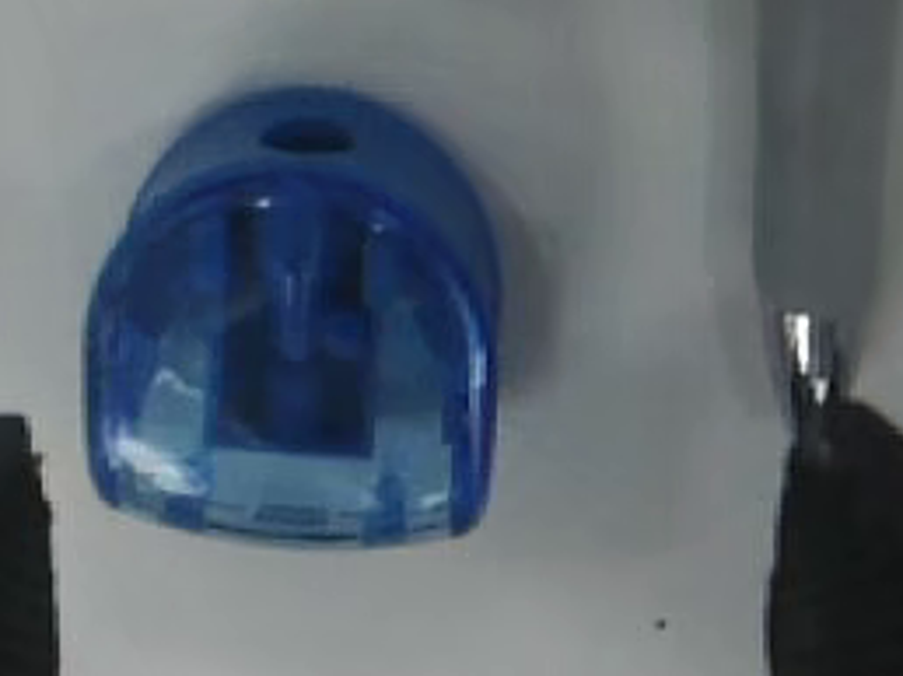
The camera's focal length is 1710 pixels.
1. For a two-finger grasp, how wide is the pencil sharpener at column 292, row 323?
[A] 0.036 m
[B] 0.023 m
A
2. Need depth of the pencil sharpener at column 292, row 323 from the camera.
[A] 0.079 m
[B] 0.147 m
B
